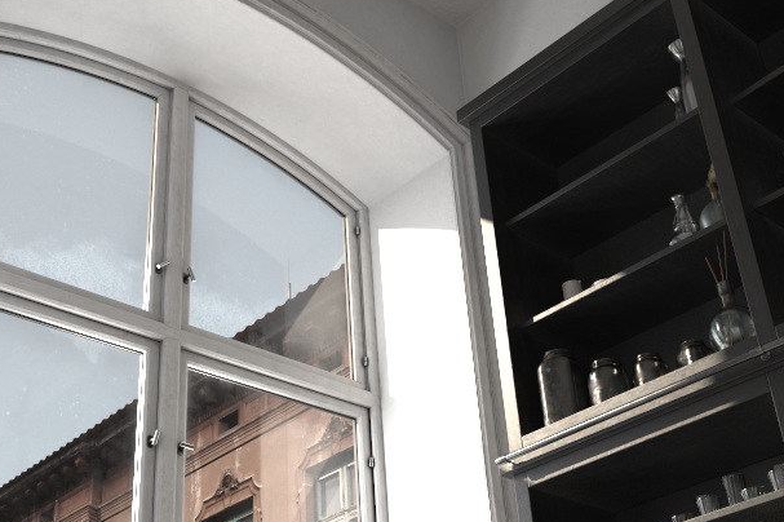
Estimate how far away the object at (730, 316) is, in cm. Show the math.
Edges: (723, 231), (753, 336)
True span ≈ 28.0 cm
Span in pixels = sqrt((753 - 723)^2 + (336 - 231)^2) = 109 px
Focal length ≈ 1150 px
Distance from the camera = focal length * true span / span in pixels = 1150 * 28.0 / 109 = 295.4 cm
